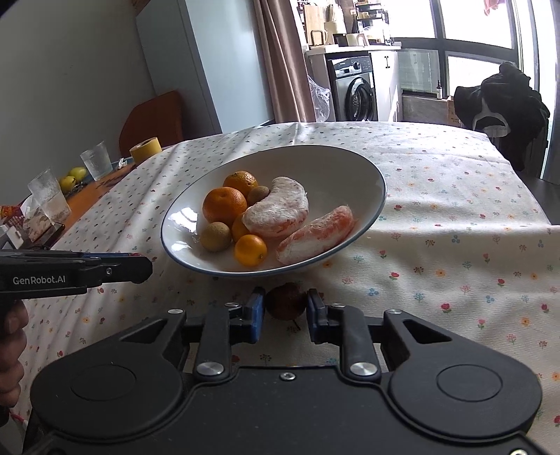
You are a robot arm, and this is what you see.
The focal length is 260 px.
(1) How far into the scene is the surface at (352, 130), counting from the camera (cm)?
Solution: 44 centimeters
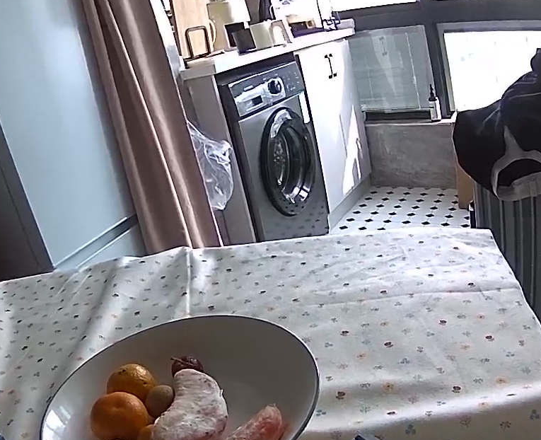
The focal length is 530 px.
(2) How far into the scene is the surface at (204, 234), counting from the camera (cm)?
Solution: 160 centimeters
